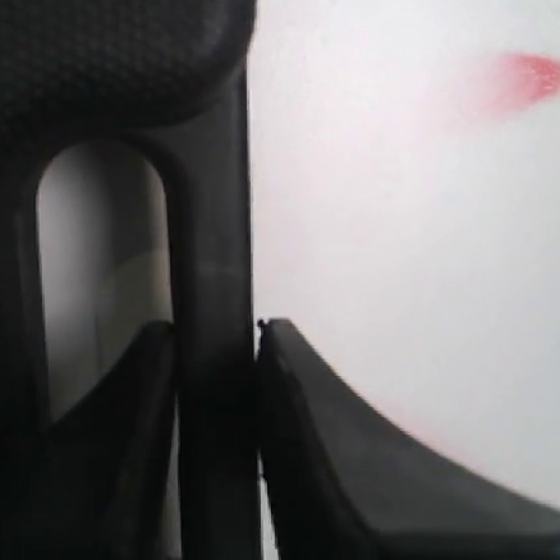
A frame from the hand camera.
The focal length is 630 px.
How would you describe where the cut-out handle at pixel (210,229) is, relative to the fingers, on all three gripper axes? [millimetres]
2 left, 37 up, 9 back
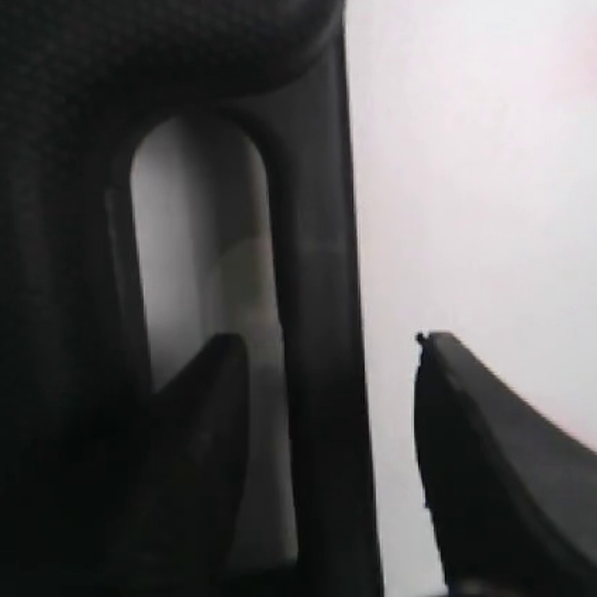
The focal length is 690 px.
How would you describe where the cut-out at pixel (197,233) is, relative to the fingers, on all three gripper axes? [millimetres]
29 left, 20 up, 34 forward
